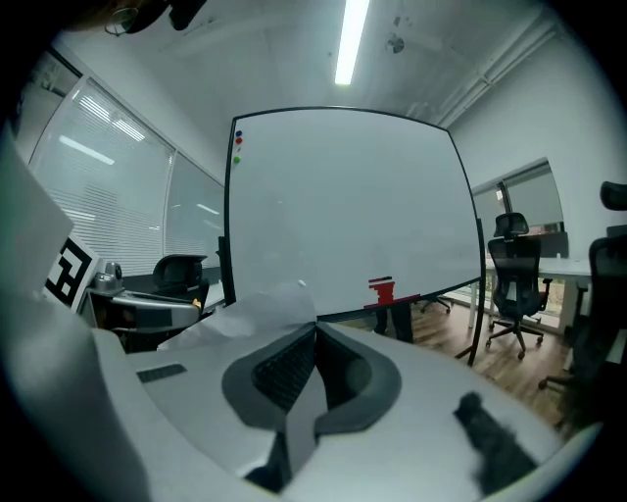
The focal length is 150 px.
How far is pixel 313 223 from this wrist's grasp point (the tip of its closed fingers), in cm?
41.8

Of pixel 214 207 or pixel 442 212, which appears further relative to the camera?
pixel 214 207

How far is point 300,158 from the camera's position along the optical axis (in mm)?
508

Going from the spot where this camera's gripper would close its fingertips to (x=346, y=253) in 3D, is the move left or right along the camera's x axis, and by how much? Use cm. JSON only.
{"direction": "right", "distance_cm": 11.3}

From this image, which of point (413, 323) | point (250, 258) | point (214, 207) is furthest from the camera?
point (214, 207)

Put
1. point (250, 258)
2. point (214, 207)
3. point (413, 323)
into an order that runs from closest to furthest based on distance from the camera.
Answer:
1. point (250, 258)
2. point (413, 323)
3. point (214, 207)

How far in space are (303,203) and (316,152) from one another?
22.1 cm

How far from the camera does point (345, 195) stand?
50.8cm

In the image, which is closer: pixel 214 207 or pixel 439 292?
pixel 439 292

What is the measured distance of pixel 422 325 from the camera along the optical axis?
5.218 feet

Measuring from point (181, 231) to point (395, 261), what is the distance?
2067 millimetres

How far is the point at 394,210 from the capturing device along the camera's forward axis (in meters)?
0.515

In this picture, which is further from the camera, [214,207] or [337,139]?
[214,207]

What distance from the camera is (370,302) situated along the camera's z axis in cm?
49.8

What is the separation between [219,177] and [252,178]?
241.7 centimetres

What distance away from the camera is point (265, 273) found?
0.486 meters

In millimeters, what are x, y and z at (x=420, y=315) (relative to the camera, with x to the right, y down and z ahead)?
(1605, 995, 1870)

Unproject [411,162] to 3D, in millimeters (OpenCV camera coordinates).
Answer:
(427, -388, 530)

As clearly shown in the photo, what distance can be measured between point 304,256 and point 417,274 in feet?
1.466

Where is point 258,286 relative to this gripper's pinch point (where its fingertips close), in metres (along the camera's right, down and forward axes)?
(-0.191, 0.074, 0.377)

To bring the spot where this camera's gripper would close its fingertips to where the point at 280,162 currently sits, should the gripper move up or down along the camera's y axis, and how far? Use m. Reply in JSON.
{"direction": "up", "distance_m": 0.385}

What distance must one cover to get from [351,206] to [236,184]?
1.427ft

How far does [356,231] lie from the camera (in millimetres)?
503

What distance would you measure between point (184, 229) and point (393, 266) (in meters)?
2.088

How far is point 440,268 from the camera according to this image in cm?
51.8

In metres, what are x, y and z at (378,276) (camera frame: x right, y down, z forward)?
(0.227, 0.093, 0.503)

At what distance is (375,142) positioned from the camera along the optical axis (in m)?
0.526
